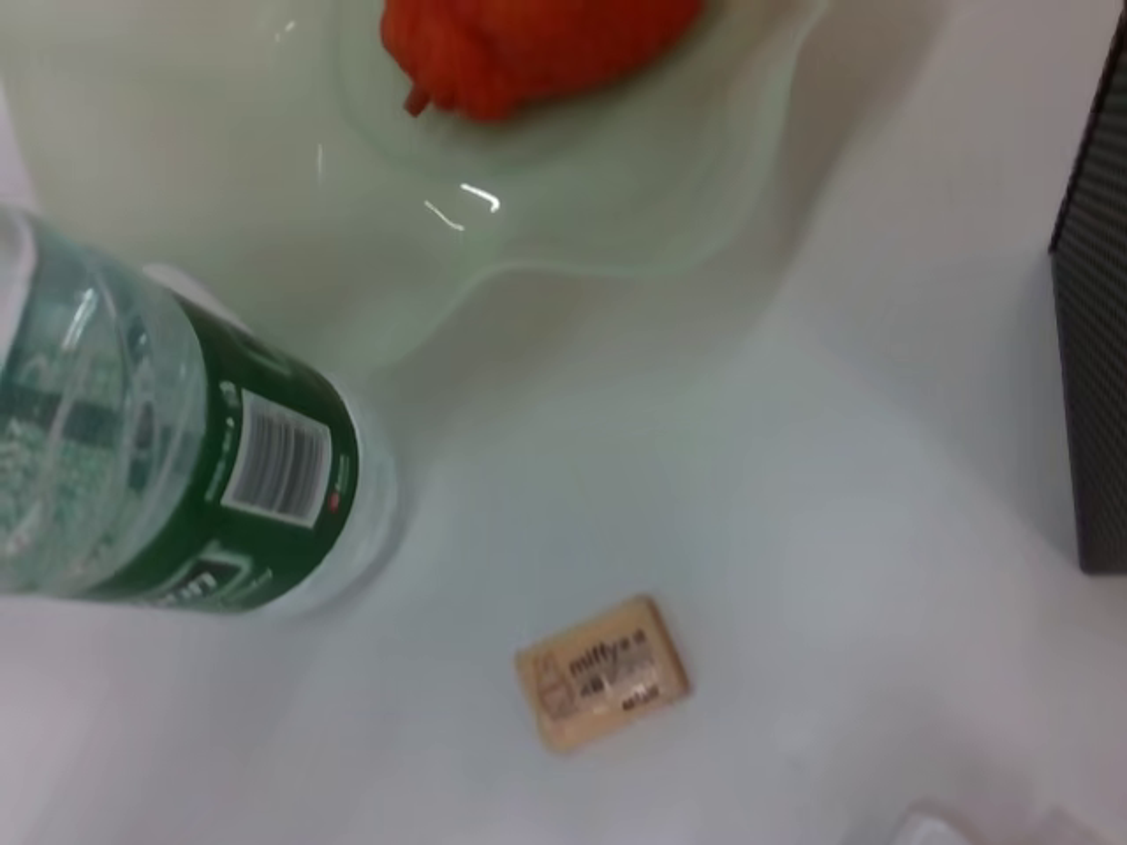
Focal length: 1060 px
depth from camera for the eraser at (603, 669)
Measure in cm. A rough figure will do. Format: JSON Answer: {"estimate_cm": 22}
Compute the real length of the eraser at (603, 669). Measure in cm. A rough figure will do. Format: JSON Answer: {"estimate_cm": 3}
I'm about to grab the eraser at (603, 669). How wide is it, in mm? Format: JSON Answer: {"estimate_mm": 22}
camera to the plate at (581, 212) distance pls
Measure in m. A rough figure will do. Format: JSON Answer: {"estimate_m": 0.26}
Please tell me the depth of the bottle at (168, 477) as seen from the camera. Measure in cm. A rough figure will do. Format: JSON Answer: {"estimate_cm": 17}
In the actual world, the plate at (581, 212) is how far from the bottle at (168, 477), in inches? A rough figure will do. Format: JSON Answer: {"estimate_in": 5}
